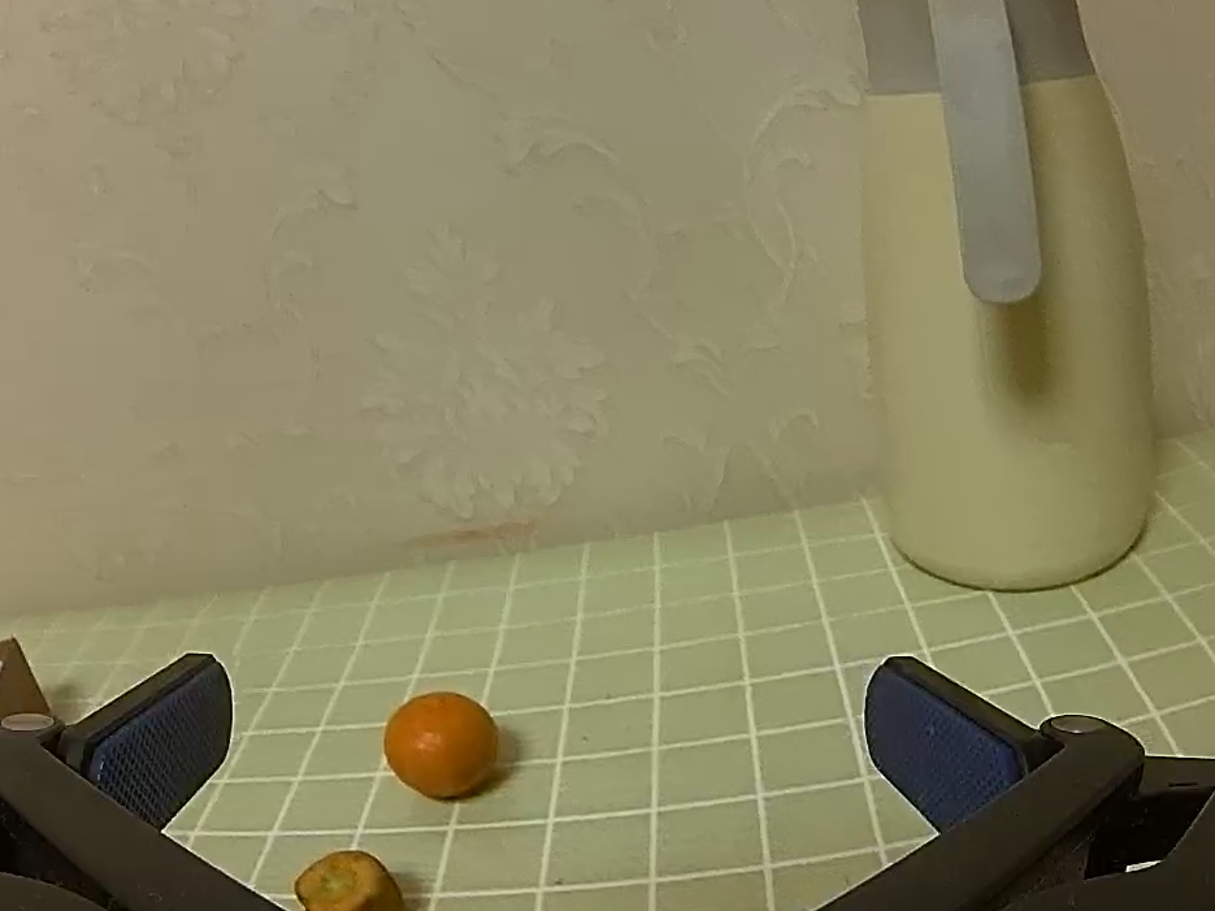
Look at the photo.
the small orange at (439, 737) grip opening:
0.044 metres
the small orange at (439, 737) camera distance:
0.345 metres
